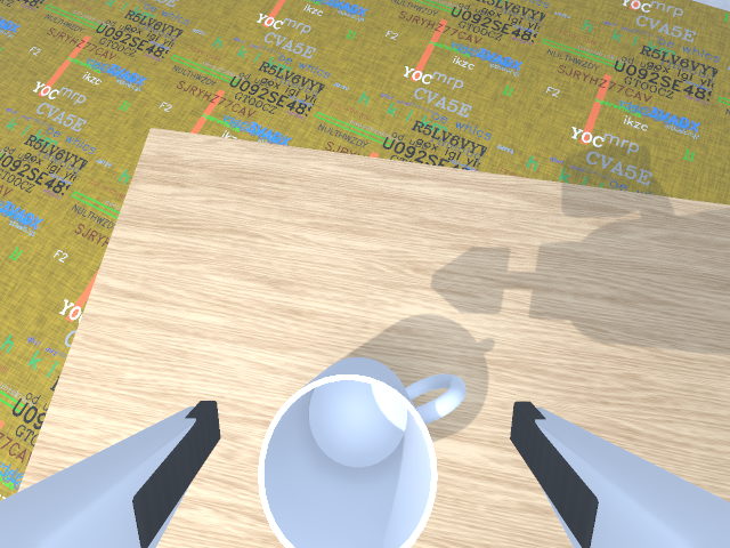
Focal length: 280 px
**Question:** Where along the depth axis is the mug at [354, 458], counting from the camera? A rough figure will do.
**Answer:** Somewhere near 0.23 metres.

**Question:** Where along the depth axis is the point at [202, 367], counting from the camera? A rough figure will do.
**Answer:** Somewhere near 0.26 metres.

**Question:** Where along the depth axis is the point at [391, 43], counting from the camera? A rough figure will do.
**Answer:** Somewhere near 0.32 metres.

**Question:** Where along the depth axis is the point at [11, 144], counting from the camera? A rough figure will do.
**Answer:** Somewhere near 0.31 metres.

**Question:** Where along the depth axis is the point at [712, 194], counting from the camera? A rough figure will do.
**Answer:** Somewhere near 0.28 metres.

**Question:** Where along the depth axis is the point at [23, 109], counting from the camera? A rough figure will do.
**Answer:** Somewhere near 0.32 metres.

